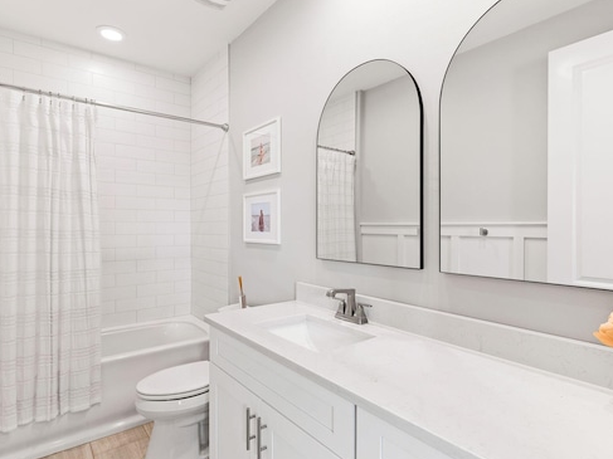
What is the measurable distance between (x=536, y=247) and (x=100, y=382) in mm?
2450

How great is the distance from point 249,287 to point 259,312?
741 mm

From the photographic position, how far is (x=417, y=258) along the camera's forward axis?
1391 millimetres

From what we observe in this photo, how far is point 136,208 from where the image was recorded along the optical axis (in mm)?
2991

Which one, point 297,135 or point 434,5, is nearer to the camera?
point 434,5

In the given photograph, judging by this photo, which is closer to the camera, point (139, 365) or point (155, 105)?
point (139, 365)

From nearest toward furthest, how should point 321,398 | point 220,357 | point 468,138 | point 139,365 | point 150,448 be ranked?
1. point 321,398
2. point 468,138
3. point 220,357
4. point 150,448
5. point 139,365

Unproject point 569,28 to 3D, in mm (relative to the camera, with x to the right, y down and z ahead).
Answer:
(729, -561, 1010)

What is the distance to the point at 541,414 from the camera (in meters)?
0.80

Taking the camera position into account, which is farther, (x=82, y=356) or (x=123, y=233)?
(x=123, y=233)

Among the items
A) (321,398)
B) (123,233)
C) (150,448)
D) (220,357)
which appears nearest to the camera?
(321,398)

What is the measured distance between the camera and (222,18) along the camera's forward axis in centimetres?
230

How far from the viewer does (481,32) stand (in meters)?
1.20

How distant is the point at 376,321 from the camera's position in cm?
152

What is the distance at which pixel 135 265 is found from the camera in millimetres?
2984

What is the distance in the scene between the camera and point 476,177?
1221 mm

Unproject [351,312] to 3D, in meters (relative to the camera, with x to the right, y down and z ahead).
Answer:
(0.19, 0.35, 1.56)

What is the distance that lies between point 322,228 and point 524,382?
1.07 m

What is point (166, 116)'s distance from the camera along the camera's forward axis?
249cm

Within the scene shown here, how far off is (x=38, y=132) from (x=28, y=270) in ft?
2.68

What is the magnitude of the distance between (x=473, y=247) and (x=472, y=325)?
256 millimetres

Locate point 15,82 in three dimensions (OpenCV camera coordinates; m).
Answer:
(-2.04, -1.03, 2.45)

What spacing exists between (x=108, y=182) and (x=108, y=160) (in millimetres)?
182
